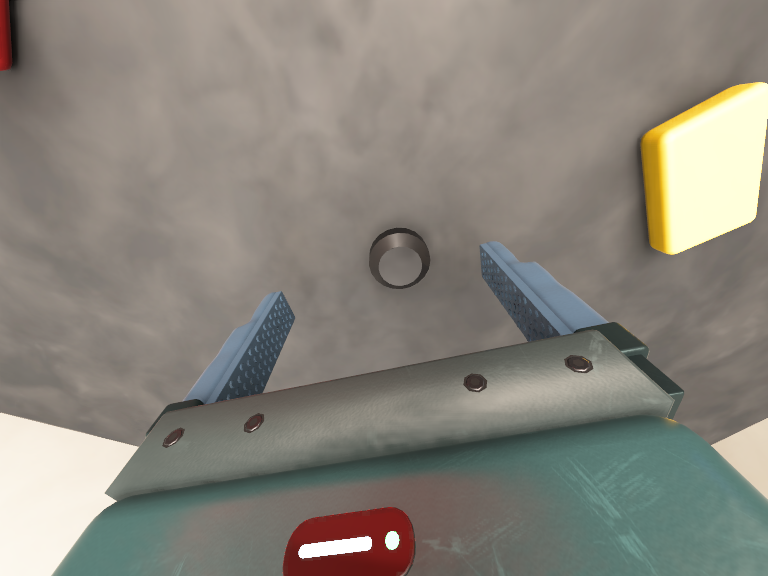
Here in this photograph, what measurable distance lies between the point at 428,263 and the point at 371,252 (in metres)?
0.04

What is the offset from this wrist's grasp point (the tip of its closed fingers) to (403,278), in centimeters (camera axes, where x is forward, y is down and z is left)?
(1.3, -0.3, -1.4)

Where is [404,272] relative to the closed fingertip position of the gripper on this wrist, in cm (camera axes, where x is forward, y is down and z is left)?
(1.1, -0.7, -1.4)

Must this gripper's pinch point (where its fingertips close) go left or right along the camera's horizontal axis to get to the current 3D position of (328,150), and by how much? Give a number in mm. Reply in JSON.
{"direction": "left", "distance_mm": 28}

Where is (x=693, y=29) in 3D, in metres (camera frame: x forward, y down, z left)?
(0.123, -0.117, -0.140)

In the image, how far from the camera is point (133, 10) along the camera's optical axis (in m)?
0.12

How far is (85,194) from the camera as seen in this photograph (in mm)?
153

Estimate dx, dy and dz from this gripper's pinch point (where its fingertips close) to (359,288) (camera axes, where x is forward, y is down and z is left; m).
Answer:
(0.035, 0.003, 0.015)

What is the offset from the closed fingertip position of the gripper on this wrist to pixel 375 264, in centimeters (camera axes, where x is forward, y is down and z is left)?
(1.0, -1.2, 0.3)

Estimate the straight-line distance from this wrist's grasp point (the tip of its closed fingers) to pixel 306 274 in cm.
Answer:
5.8

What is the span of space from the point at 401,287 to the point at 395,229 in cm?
3.6

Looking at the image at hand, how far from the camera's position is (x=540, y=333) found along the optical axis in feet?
0.30

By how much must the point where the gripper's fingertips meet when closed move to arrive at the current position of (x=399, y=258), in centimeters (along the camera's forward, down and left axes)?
(0.6, -1.5, -1.1)

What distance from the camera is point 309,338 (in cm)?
20.9

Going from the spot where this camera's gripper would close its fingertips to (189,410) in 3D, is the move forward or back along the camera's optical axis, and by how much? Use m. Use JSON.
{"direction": "back", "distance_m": 0.082}

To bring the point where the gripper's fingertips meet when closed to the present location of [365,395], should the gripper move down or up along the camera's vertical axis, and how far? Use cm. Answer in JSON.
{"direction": "down", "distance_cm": 2.7}

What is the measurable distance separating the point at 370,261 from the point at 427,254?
0.114 ft

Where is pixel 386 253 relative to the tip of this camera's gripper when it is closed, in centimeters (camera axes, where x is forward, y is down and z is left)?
(0.5, -1.7, -0.3)

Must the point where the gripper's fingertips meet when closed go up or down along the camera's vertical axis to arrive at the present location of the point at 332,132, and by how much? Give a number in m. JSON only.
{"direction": "up", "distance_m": 0.078}

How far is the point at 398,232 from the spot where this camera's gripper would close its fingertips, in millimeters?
32
